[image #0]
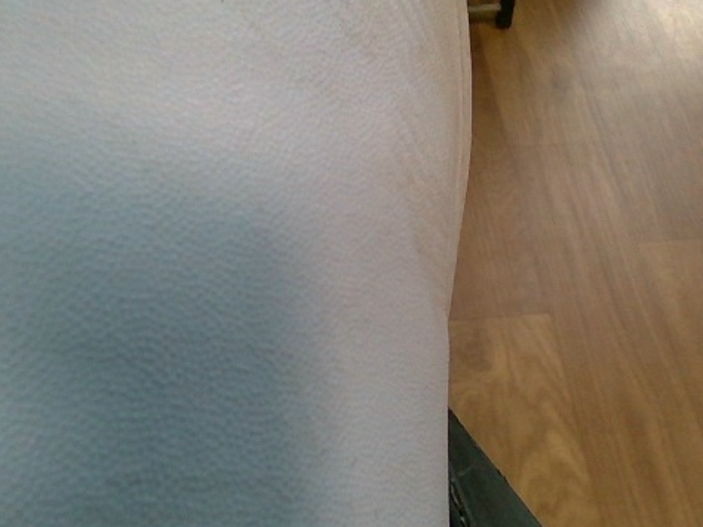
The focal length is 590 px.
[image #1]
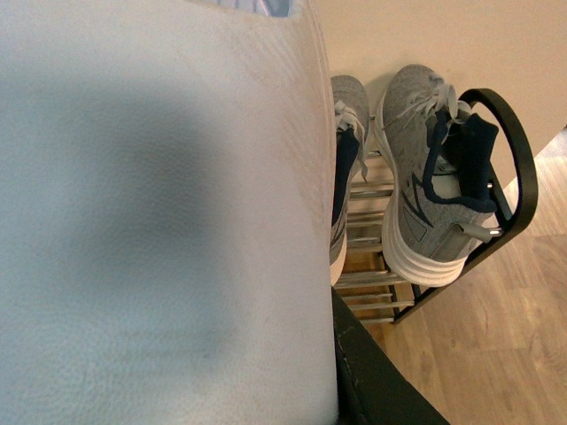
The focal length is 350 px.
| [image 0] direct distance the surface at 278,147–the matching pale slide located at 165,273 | 1.7 cm |
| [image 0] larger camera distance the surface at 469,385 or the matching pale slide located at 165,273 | the surface at 469,385 |
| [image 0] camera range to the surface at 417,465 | 6.9 cm |
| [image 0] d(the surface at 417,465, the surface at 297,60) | 4.8 cm |
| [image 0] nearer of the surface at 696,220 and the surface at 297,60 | the surface at 297,60 |
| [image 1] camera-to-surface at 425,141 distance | 30.4 cm |
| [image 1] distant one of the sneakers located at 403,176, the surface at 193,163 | the sneakers located at 403,176 |
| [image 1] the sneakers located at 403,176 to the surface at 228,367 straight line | 27.8 cm |
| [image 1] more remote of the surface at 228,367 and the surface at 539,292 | the surface at 539,292 |
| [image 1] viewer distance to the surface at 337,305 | 8.1 cm |
